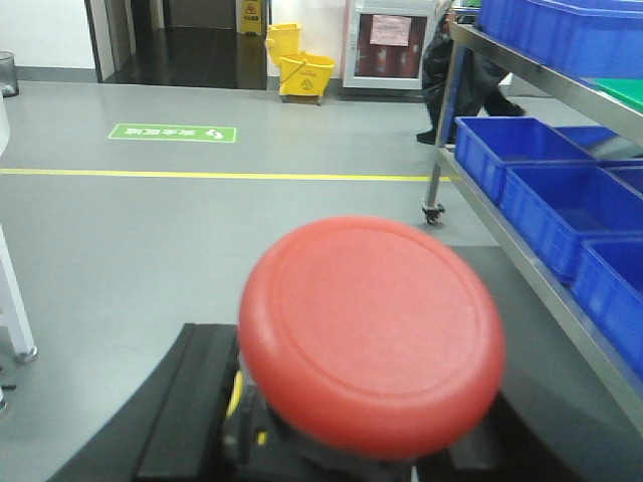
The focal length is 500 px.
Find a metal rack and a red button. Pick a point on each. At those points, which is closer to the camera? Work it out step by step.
Metal rack: pixel (617, 377), depth ≈ 104.4 cm
Red button: pixel (372, 340), depth ≈ 7.8 cm
Compare the depths: 7.8 < 104.4
Answer: red button
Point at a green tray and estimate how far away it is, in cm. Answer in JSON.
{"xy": [626, 89], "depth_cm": 113.5}
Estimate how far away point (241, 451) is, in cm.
8.7
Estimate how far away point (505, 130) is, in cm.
203.6
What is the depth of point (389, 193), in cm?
257.2
